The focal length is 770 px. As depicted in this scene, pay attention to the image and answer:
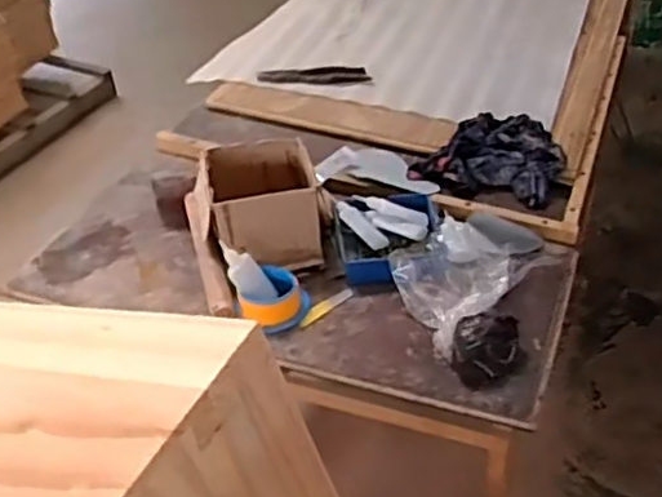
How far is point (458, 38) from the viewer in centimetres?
156.8

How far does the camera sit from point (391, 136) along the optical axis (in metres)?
1.29

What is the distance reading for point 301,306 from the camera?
3.286ft

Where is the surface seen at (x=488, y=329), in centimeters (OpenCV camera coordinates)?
(18.9, 9.7, 90.4)

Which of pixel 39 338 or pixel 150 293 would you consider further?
pixel 150 293

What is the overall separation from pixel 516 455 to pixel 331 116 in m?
0.80

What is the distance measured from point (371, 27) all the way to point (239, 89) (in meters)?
0.34

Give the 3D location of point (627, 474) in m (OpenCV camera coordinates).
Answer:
(0.666, 0.509, 1.632)

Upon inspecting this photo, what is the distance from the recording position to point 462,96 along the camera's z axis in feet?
4.42

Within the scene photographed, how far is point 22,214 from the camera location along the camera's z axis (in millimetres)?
2612

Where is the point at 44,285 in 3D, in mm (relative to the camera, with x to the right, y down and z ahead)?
(-359, 50, 1070)

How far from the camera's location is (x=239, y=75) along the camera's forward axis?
1.44 m

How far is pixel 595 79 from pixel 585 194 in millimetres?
326

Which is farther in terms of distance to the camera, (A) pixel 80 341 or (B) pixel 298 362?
(B) pixel 298 362

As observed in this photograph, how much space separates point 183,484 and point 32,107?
8.555 feet

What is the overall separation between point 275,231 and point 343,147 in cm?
26.1

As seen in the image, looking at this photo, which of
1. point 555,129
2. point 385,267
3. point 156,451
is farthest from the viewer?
point 555,129

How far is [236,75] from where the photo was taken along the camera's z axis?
144.1 centimetres

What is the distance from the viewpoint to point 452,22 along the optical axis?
1.62 meters

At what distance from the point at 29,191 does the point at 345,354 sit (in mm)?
1973

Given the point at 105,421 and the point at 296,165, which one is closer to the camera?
the point at 105,421

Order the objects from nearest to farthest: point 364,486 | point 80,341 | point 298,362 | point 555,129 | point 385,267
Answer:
point 80,341 → point 298,362 → point 385,267 → point 555,129 → point 364,486

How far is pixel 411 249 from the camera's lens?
3.385ft
